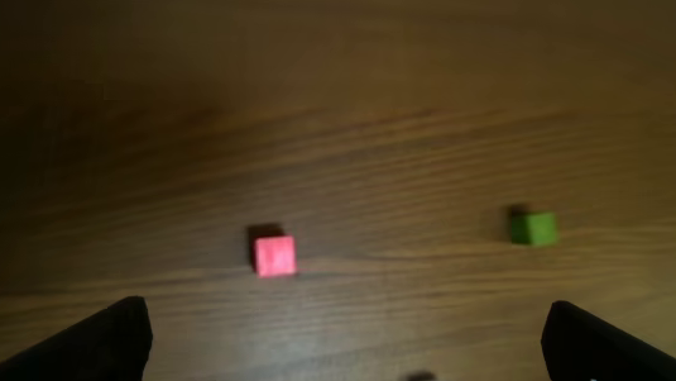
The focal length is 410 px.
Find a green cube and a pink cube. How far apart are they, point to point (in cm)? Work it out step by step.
Green cube: at (533, 227), depth: about 35.8 cm
Pink cube: at (276, 253), depth: about 28.9 cm
Difference across the image: about 21.5 cm
Depth difference = 35.8 - 28.9 = 6.9 cm
Straight-line distance = sqrt(difference across the image^2 + depth difference^2) = sqrt(21.5^2 + 6.9^2) = 22.6 cm
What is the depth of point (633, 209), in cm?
42.7
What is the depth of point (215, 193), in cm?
30.3
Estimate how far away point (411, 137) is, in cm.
36.0
